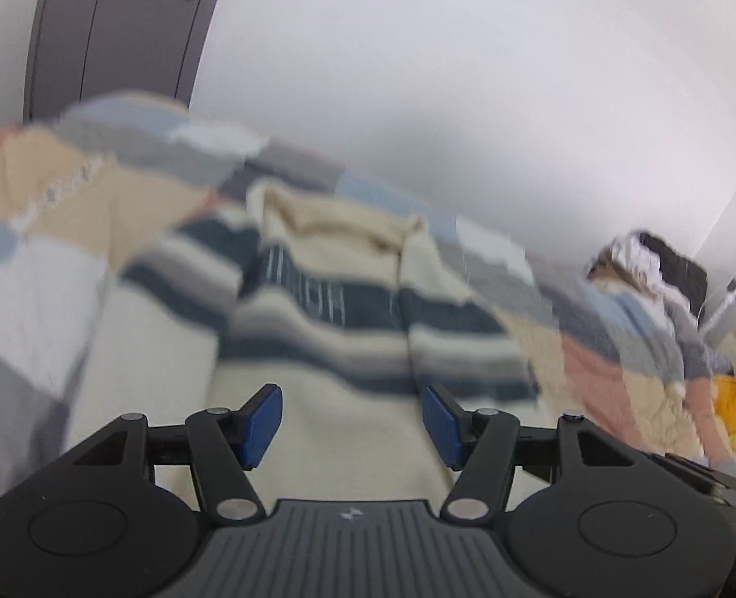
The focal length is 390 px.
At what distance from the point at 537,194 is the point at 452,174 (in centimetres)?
29.6

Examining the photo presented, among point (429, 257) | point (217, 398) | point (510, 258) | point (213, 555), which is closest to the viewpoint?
point (213, 555)

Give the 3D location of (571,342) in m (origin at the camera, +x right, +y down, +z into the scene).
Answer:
(0.346, 0.073, 0.606)

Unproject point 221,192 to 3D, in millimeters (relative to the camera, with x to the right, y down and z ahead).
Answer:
(-235, -173, 590)

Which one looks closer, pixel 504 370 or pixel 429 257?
pixel 504 370

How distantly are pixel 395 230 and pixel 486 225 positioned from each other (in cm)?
79.4

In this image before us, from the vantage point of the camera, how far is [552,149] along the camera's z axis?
1110 millimetres

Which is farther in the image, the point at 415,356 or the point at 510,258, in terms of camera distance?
the point at 510,258

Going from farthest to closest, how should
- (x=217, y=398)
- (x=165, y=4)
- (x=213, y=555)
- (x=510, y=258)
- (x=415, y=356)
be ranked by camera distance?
(x=165, y=4) > (x=510, y=258) > (x=415, y=356) > (x=217, y=398) > (x=213, y=555)

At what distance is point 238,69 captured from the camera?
1.08m

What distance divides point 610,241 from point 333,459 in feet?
4.49

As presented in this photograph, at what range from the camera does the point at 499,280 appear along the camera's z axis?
0.67 meters

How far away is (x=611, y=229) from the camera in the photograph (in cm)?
122.5

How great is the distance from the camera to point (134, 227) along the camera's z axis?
444mm

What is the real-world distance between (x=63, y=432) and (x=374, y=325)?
0.34m

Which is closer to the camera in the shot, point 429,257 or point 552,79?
point 429,257

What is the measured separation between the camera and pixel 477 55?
0.98m

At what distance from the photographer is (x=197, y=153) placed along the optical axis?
2.157ft

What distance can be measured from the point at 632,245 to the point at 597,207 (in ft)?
0.62

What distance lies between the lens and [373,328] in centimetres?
45.3

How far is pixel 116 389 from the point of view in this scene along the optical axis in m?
0.24

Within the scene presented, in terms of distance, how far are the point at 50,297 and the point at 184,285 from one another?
0.16 metres

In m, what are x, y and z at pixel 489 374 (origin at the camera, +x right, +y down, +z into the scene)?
(0.143, 0.089, 0.446)
